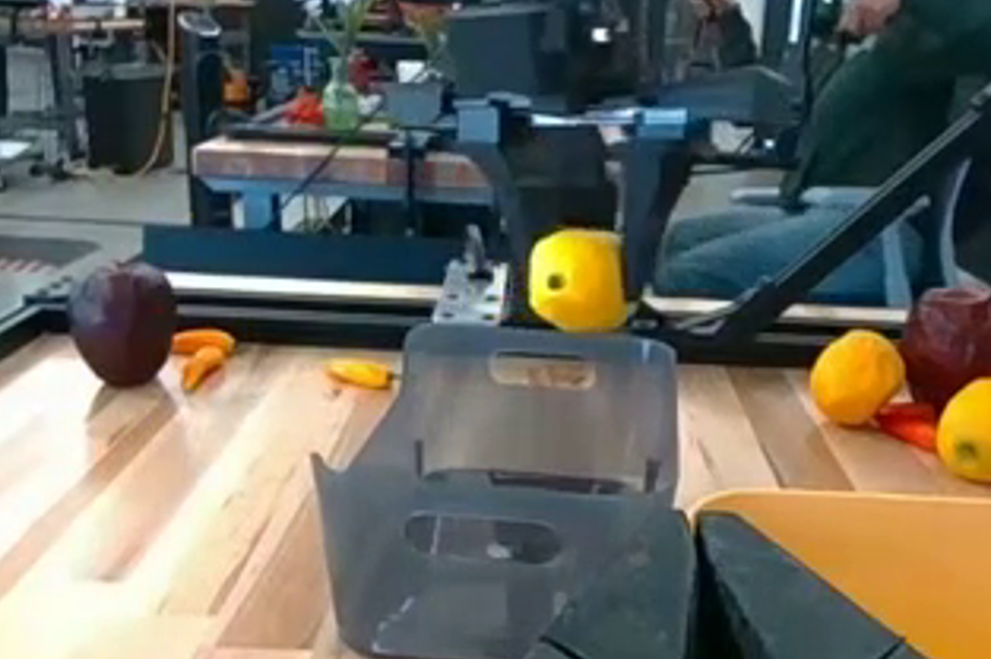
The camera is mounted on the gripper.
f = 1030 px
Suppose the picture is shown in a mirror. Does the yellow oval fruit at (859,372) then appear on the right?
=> no
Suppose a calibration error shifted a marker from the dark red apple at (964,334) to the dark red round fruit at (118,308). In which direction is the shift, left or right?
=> left
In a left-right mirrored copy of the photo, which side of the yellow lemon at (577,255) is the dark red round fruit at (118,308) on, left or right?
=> right
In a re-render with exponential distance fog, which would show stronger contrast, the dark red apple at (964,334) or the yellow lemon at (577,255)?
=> the yellow lemon
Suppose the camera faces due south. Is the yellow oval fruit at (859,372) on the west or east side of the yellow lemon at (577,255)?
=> west
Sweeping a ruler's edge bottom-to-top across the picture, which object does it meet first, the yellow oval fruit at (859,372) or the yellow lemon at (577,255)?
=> the yellow oval fruit
